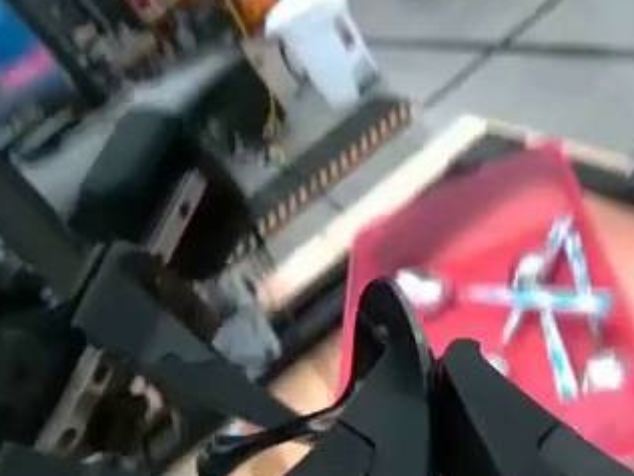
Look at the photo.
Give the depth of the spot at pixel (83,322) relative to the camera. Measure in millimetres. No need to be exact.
~184 mm.
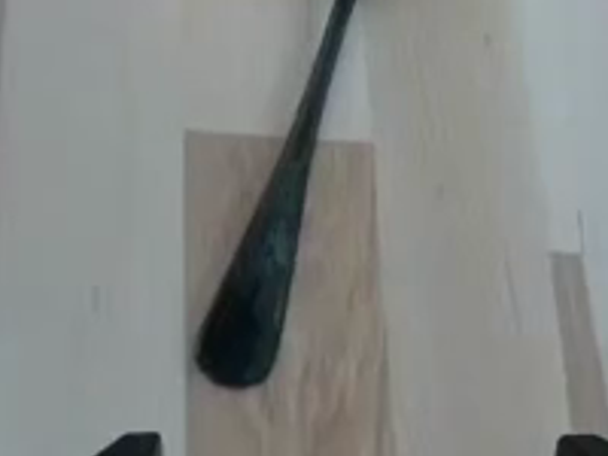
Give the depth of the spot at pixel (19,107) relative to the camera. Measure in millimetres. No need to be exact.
~222 mm.
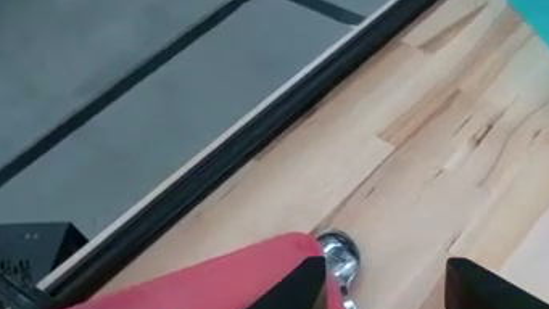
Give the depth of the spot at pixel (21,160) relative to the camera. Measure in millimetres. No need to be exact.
~1849 mm.
